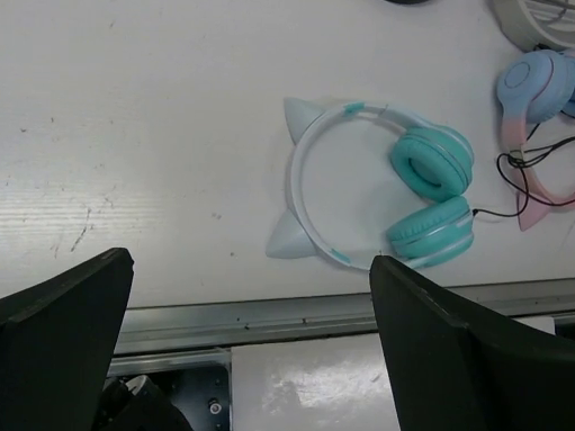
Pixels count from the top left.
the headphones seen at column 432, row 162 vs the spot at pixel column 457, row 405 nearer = the spot at pixel column 457, row 405
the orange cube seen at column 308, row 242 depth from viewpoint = orange cube not visible
